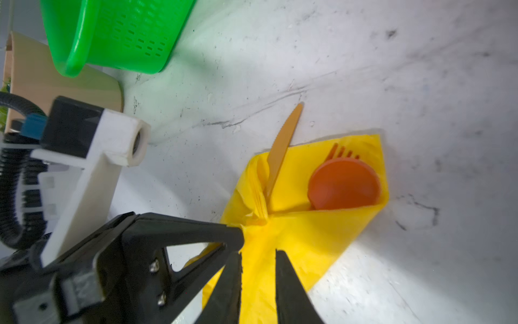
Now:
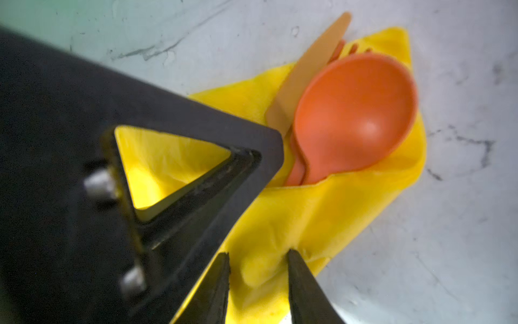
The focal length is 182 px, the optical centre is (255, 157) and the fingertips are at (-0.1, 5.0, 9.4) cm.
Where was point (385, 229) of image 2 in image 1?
[368, 259]
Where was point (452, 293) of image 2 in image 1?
[417, 316]
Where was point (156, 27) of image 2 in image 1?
[231, 110]
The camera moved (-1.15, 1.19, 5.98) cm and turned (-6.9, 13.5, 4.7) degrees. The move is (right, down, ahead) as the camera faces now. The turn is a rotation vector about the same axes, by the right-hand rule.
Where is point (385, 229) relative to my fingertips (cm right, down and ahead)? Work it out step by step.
In image 1: (368, 259)
Lens distortion: small
Corrected for the turn = (368, 259) rotated by (6.9, -13.5, -4.7) degrees = (317, 217)
Parallax in x = 317 − 385 = -68 px
Pixels from centre = 317 − 255 = 62 px
Depth = (focal length × move right − pixels from centre × move ahead) ÷ parallax = (182 × (-1.15) − 62 × 5.98) ÷ (-68) = (-209.3 − 370.76) ÷ (-68) = -580.06 ÷ (-68) = 8.5 cm
Right of the camera ≈ 6.1 cm
Down from the camera ≈ 3.2 cm
Offset = (right, down, depth) − fingertips = (6.1, 3.2, 8.5) − (-0.1, 5.0, 9.4) = (6.2, -1.8, -0.9) cm
Is that point where the fingertips would close? no
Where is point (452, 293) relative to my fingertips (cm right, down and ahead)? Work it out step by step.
In image 1: (417, 316)
Lens distortion: small
Corrected for the turn = (417, 316) rotated by (6.9, -13.5, -4.7) degrees = (352, 252)
Parallax in x = 352 − 452 = -100 px
Pixels from centre = 352 − 255 = 97 px
Depth = (focal length × move right − pixels from centre × move ahead) ÷ parallax = (182 × (-1.15) − 97 × 5.98) ÷ (-100) = (-209.3 − 580.06) ÷ (-100) = -789.36 ÷ (-100) = 7.9 cm
Right of the camera ≈ 8.6 cm
Down from the camera ≈ 5.6 cm
Offset = (right, down, depth) − fingertips = (8.6, 5.6, 7.9) − (-0.1, 5.0, 9.4) = (8.7, 0.6, -1.5) cm
Is that point where the fingertips would close? no
